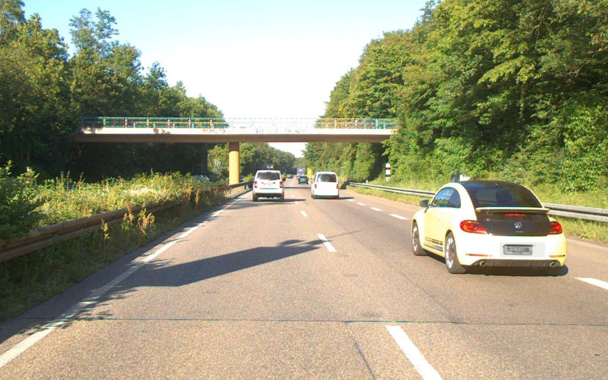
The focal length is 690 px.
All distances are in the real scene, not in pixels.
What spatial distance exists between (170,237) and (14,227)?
28.3ft

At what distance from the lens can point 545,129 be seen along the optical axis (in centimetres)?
2995

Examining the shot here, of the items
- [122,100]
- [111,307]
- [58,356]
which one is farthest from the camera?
[122,100]

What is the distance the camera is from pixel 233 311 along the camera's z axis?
768 cm

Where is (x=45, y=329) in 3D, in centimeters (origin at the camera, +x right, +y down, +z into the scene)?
(-254, 130, 669)

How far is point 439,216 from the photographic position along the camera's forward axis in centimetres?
1263

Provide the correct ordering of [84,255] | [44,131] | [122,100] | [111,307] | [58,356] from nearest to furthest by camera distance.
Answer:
[58,356] < [111,307] < [84,255] < [44,131] < [122,100]

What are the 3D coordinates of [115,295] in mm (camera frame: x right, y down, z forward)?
(-2367, 1258, 8574)

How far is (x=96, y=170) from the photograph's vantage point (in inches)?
3002

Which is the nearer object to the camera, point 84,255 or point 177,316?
point 177,316

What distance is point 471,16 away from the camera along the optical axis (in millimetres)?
29553

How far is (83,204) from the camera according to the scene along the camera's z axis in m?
12.9

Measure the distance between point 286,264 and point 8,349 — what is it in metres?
6.34

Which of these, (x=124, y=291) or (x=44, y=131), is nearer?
(x=124, y=291)

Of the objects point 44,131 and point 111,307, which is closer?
point 111,307

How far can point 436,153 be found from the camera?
47737 mm

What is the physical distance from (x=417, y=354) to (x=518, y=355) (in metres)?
0.87

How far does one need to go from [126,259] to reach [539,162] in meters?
22.7

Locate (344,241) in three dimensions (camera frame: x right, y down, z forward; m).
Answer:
(0.92, 1.13, 15.83)

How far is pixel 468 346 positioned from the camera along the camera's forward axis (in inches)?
253

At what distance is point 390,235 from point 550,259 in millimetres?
8217

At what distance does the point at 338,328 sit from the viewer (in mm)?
6928

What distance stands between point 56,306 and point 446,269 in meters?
6.45
